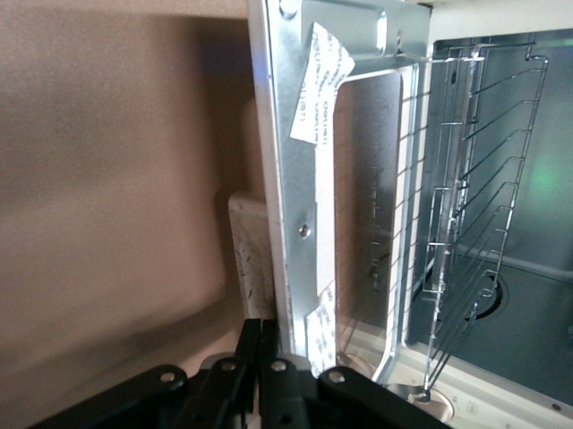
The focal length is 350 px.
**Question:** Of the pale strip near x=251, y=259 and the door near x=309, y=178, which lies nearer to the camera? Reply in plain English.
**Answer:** Comparing the pale strip near x=251, y=259 and the door near x=309, y=178, the smaller distance from the camera belongs to the door.

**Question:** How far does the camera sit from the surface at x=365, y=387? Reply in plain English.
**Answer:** The camera sees the surface at x=365, y=387 at a depth of 3.8 inches.

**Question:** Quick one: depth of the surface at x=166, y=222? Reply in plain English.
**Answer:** The camera is separated from the surface at x=166, y=222 by 5.3 inches.

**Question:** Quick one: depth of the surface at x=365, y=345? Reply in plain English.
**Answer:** The distance from the camera to the surface at x=365, y=345 is 10.8 inches.

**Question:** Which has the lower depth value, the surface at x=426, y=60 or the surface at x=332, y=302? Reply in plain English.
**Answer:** Comparing the surface at x=426, y=60 and the surface at x=332, y=302, the smaller distance from the camera belongs to the surface at x=332, y=302.

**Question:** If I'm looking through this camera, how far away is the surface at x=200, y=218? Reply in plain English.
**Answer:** In this image, the depth of the surface at x=200, y=218 is roughly 5.9 inches.

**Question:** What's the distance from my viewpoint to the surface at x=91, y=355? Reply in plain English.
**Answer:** The distance from the camera to the surface at x=91, y=355 is 4.8 inches.

